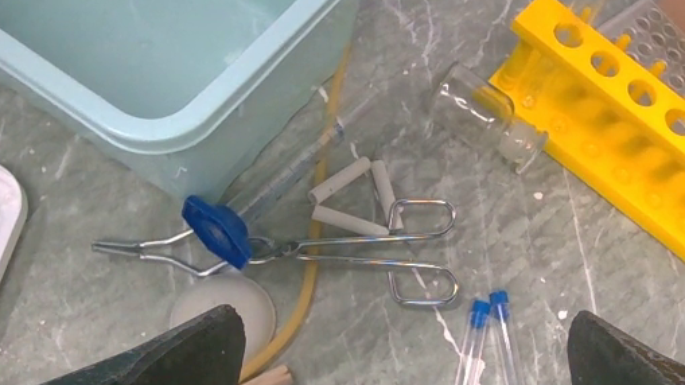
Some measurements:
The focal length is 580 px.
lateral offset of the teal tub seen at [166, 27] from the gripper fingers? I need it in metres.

left 0.19 metres

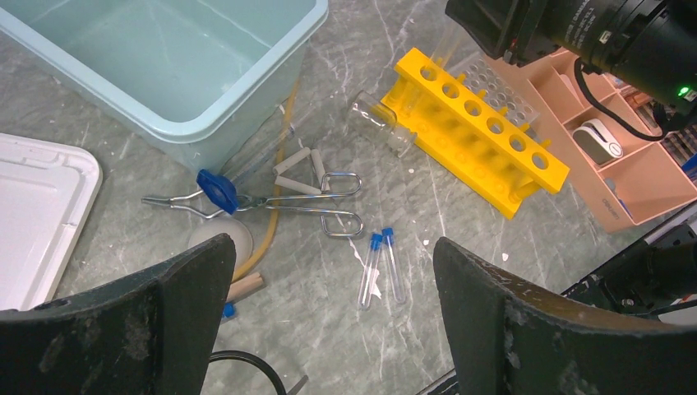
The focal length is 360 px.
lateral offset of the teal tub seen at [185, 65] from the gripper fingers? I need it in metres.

left 0.20 metres

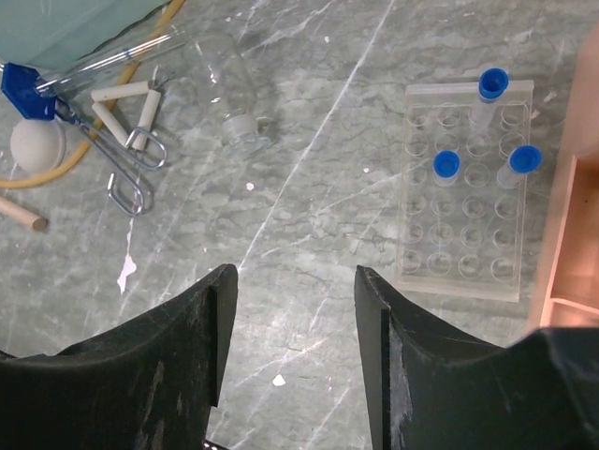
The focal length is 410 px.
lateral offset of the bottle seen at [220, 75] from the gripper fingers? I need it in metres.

left 0.07 metres

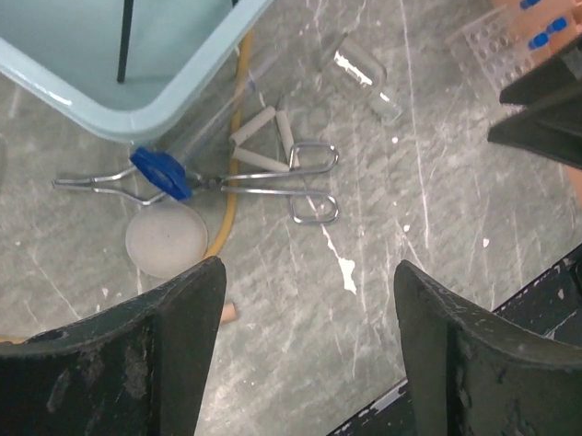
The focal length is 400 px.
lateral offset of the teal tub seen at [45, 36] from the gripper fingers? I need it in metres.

left 0.22 metres

